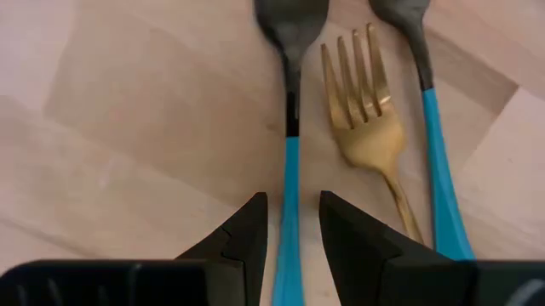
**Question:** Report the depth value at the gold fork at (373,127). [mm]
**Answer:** Around 102 millimeters

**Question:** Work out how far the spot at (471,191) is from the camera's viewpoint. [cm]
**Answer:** Around 11.0 centimeters

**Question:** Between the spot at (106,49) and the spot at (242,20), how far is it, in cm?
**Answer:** Around 4.8 centimeters

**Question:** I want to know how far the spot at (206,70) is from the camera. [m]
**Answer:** Around 0.097 meters

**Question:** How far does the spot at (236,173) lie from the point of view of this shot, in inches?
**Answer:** Around 4.2 inches

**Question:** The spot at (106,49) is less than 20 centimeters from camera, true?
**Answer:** Yes

